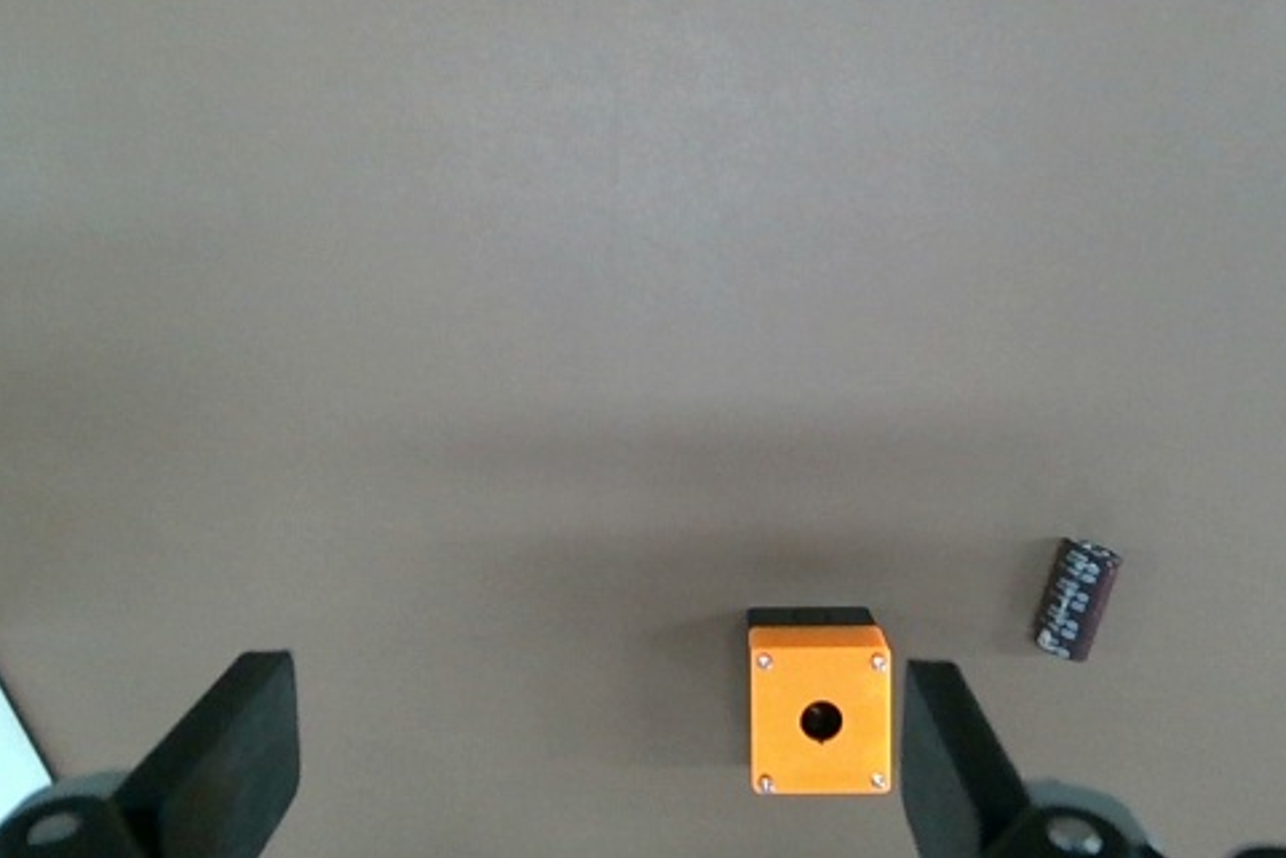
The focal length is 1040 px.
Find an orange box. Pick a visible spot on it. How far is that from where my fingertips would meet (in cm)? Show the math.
Where the fingertips would meet: pixel (609, 685), depth ≈ 16.4 cm
Orange box: pixel (816, 658), depth ≈ 54.6 cm
Ahead = object depth − fingertip depth = 54.6 − 16.4 = 38.2 cm
Right of the fingertips ≈ 8.4 cm
Down from the fingertips ≈ 12.5 cm
Distance = √(ahead² + right² + down²) = √(38.2² + 8.4² + 12.5²) = 41.1 cm
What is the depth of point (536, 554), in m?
0.598
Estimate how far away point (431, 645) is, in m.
0.603
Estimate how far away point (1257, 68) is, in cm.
57.1
